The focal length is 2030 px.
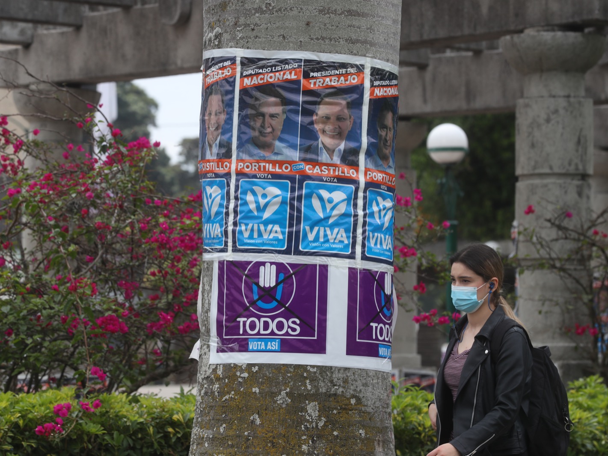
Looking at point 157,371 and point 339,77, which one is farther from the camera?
point 157,371

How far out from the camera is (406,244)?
59.1ft

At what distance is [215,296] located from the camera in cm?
904

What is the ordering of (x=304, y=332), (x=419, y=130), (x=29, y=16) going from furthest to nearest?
(x=419, y=130)
(x=29, y=16)
(x=304, y=332)

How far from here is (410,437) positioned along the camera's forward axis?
13.3m

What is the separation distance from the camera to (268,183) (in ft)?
29.4

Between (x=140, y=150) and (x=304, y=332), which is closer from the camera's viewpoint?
(x=304, y=332)

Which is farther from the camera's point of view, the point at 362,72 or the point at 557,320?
the point at 557,320

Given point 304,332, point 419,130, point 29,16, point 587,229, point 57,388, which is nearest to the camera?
point 304,332

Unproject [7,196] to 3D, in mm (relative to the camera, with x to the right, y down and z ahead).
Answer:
(-2224, -236, 15278)

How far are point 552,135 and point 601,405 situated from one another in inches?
297

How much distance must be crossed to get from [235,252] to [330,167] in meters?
0.56

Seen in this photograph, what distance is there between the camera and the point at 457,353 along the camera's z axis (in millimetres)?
9639

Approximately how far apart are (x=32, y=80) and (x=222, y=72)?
66.8 feet

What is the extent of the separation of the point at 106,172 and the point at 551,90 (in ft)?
25.3

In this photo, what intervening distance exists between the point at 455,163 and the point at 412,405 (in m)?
14.7

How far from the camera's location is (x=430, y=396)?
14764 millimetres

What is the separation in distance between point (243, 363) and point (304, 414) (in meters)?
0.37

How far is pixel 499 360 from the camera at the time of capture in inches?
356

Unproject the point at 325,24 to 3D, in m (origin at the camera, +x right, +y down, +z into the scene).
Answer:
(0.09, -0.90, 8.99)

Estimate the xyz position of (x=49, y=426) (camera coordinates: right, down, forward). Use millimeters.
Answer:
(-1448, 1131, 11573)

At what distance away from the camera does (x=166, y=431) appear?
1263 cm

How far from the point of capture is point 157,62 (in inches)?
1073
